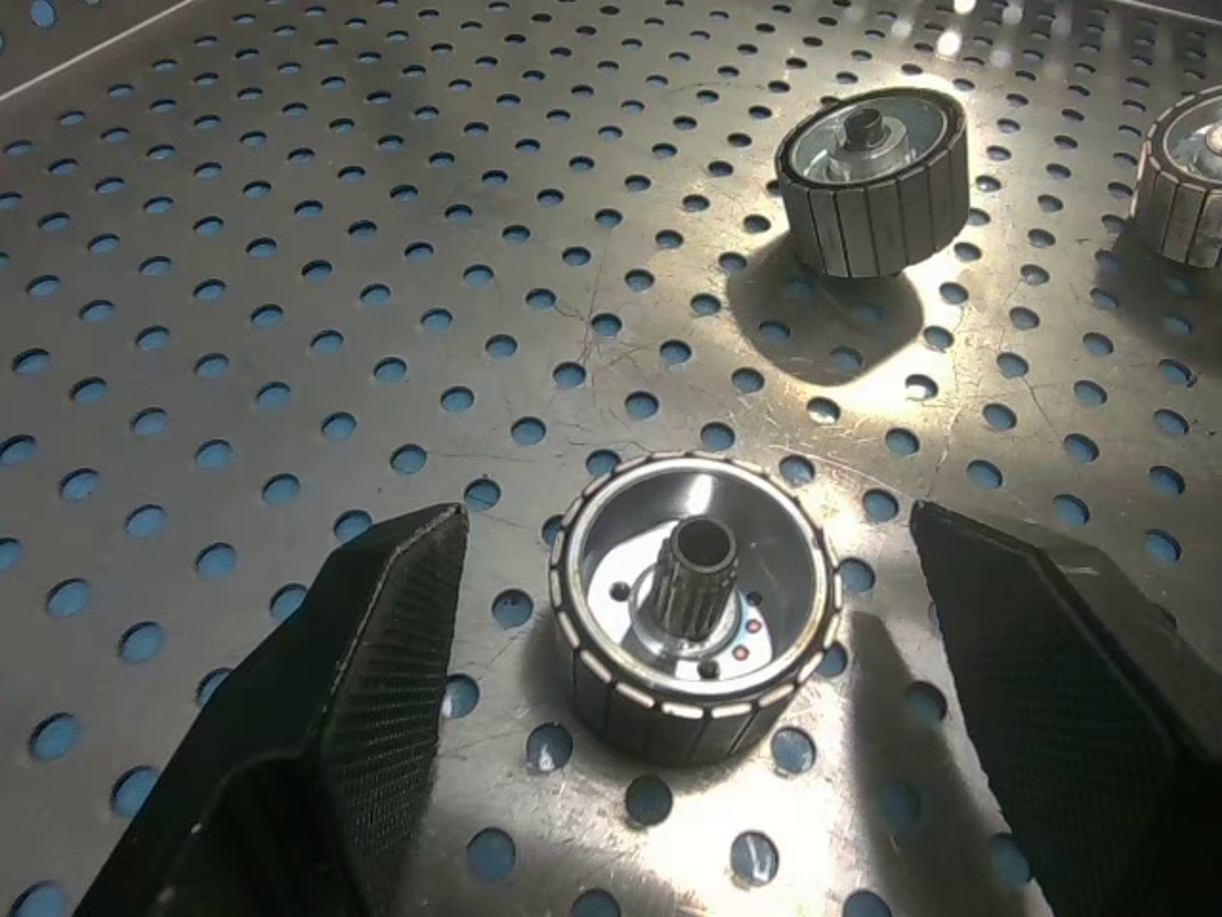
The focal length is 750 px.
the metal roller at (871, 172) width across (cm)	3.4
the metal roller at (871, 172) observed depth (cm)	14.3
